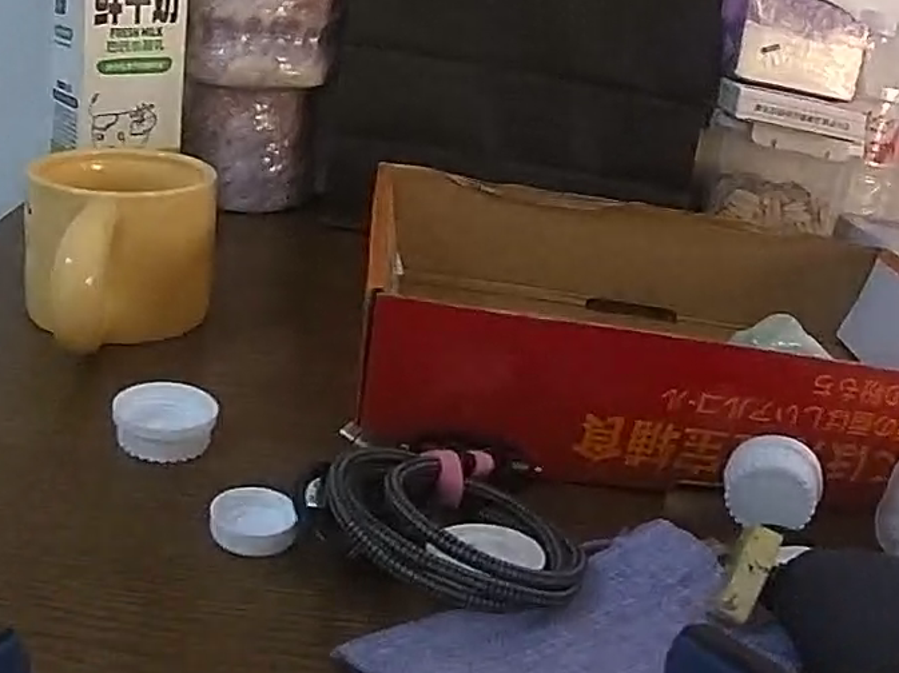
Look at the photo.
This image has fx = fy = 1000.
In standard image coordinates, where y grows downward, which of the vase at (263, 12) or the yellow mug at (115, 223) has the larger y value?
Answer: the yellow mug
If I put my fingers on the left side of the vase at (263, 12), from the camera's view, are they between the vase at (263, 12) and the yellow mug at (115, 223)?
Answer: yes
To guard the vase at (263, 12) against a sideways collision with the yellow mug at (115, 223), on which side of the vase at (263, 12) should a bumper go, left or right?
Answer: left
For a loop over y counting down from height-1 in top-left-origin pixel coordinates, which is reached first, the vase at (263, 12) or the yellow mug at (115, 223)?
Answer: the yellow mug
